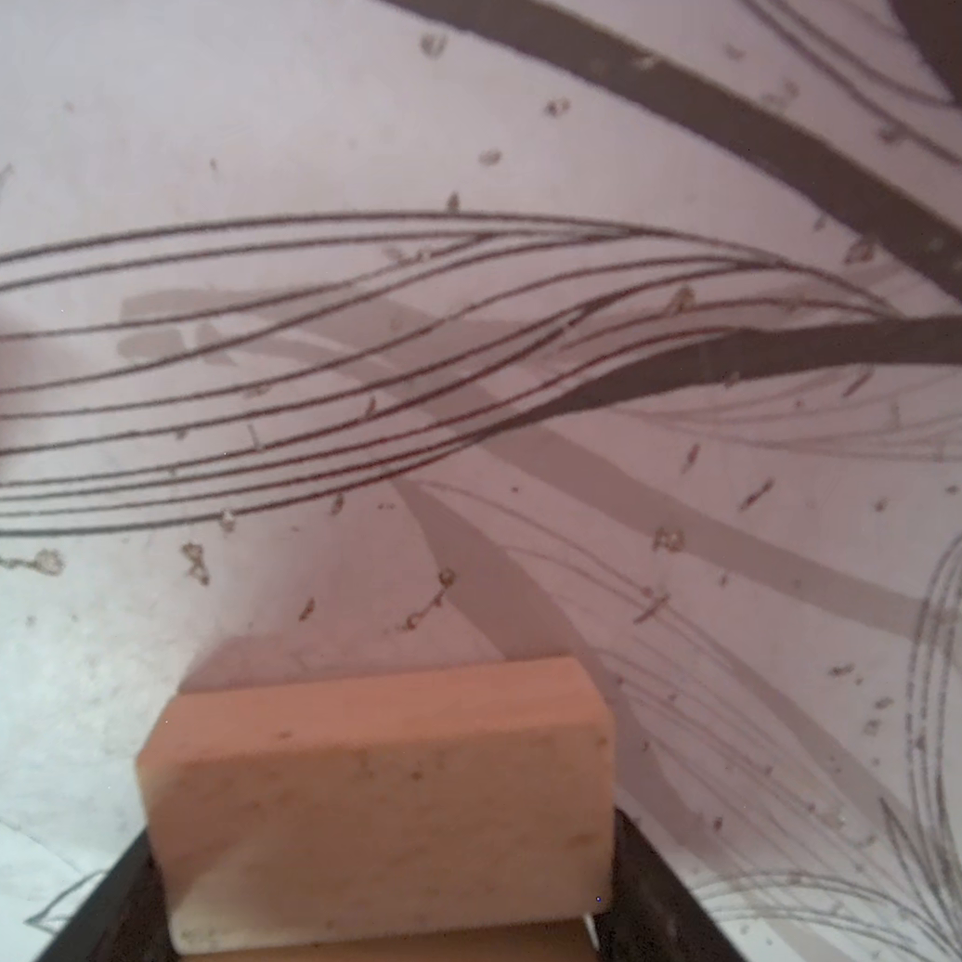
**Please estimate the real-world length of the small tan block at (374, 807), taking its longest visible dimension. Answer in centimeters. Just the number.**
6

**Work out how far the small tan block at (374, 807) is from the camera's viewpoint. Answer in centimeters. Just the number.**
8

